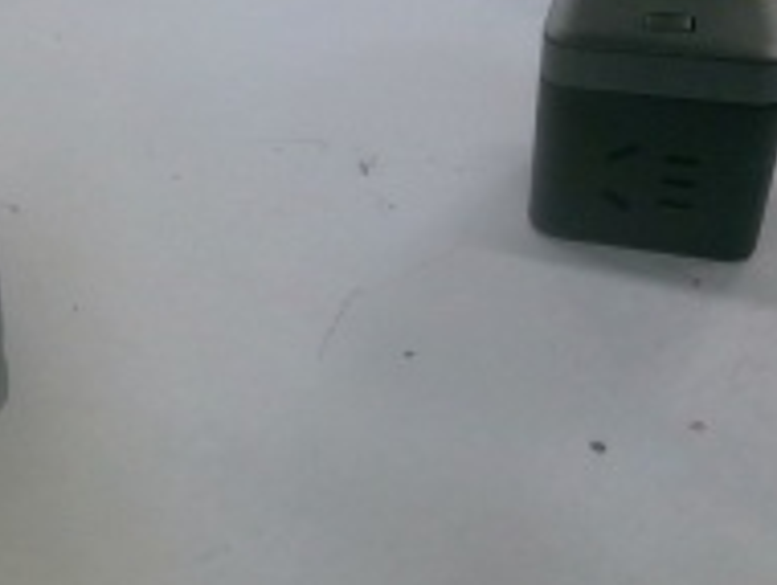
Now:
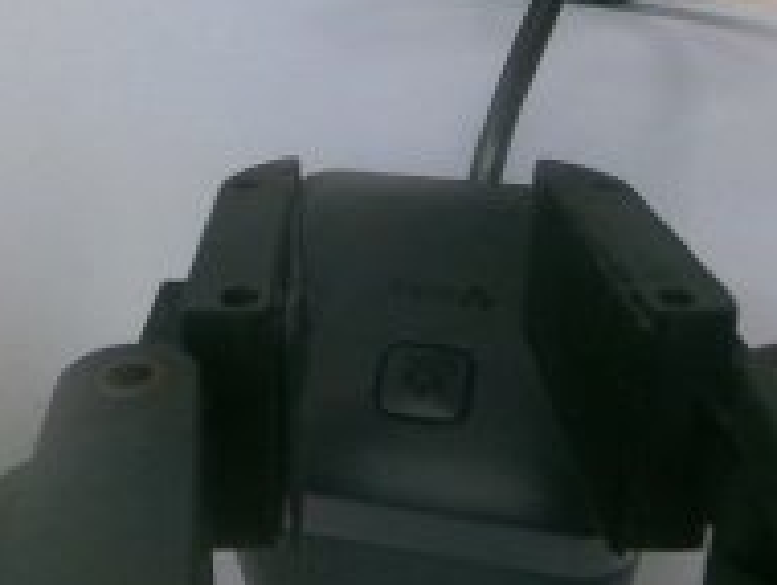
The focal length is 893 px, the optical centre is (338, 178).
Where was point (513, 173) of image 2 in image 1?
hidden
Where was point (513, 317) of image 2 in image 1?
[710, 9]
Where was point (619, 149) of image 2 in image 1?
hidden
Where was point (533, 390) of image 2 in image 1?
[727, 27]
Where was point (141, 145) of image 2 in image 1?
[389, 46]
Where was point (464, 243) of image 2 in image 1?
out of view
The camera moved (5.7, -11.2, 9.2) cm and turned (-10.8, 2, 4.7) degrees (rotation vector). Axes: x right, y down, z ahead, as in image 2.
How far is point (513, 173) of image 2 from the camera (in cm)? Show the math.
Match in image 1: hidden, so can't triangulate
Depth ≈ 23.2 cm
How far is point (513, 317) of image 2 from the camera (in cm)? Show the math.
Match in image 1: (710, 9)
Lens distortion: small
Without the rotation = (710, 9) rotated by (10.8, -2, -4.7) degrees = (672, -201)
Disparity in y = -201 - 317 = -518 px
Pixels from centre = -201 - 178 = -379 px
Depth = (focal length × move down - pixels from centre × move ahead) / disparity = (893 × (-11.2) - (-379) × 9.2) / (-518) = (-10001.6 - (-3486.8)) / (-518) = -6514.8 / (-518) = 12.6 cm
